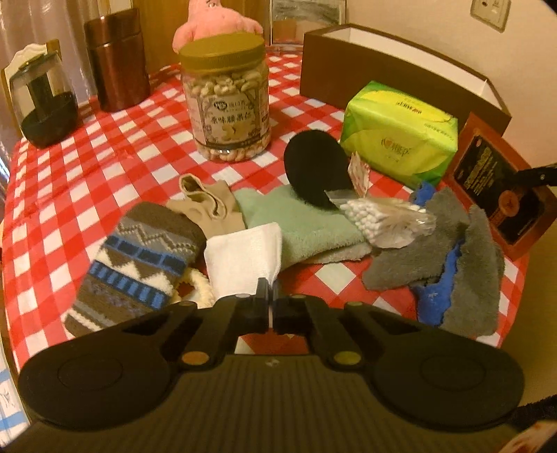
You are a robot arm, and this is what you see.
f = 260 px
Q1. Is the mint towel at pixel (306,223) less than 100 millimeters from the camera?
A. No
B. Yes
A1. A.

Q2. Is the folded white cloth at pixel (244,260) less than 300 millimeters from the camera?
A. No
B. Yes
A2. B.

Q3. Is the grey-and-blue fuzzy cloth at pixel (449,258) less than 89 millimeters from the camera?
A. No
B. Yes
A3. A.

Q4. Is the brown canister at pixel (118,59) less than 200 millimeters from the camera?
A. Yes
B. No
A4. B.

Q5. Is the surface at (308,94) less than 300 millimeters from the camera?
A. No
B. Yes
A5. A.

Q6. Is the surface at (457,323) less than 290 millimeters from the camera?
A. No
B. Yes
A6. B.

